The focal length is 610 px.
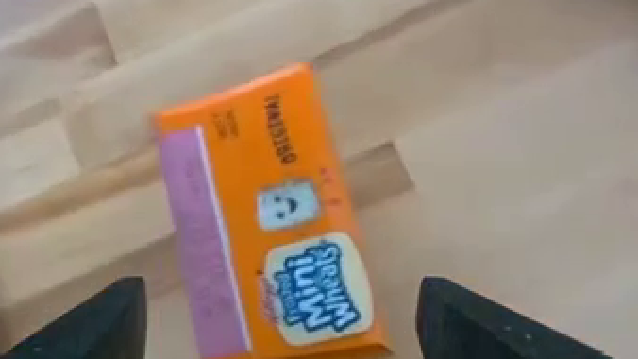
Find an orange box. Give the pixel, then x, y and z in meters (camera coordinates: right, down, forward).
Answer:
(270, 257), at (-0.011, 0.018, 0.138)

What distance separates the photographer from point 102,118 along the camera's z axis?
0.28 metres

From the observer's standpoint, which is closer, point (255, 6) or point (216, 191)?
point (216, 191)

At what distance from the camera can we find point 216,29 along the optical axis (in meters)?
0.29

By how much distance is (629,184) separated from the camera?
26.1cm

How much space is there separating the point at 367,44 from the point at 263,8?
5.2cm

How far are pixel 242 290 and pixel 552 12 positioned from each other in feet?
0.68

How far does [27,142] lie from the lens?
0.919 feet

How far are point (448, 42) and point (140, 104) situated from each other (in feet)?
0.47

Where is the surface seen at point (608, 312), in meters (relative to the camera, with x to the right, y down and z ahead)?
(0.109, 0.051, 0.249)

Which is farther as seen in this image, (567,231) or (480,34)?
(480,34)

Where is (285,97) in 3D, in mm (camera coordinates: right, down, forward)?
(-8, -20, 148)

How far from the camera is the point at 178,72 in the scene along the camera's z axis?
0.28 m

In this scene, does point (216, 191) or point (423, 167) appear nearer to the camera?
point (216, 191)

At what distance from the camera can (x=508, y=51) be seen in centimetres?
27.7

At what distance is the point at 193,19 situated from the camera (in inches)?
11.44

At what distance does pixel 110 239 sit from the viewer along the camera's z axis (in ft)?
0.87
